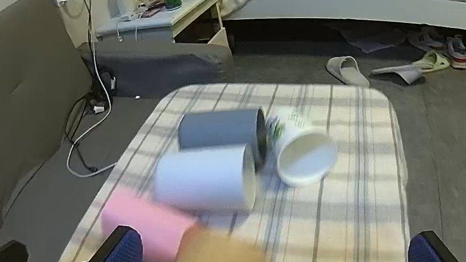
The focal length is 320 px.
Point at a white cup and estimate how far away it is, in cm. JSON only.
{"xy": [200, 179], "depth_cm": 31.5}
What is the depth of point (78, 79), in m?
0.892
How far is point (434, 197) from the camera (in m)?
0.915
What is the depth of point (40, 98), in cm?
75.4
